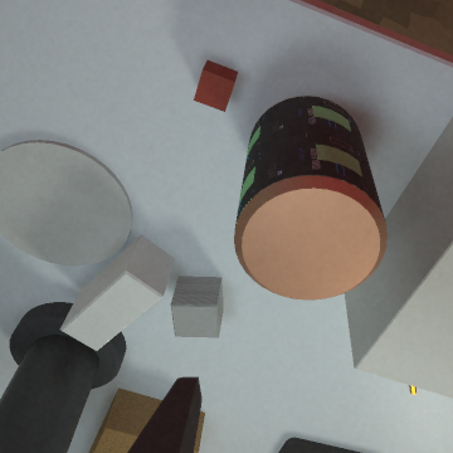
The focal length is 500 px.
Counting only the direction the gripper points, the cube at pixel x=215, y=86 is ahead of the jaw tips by 19.0 centimetres.
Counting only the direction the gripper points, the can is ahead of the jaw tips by 10.0 centimetres.
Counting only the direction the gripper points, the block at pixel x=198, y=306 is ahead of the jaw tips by 17.3 centimetres.
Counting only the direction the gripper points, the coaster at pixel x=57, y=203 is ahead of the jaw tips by 20.2 centimetres.
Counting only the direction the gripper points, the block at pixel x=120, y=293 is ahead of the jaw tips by 16.2 centimetres.
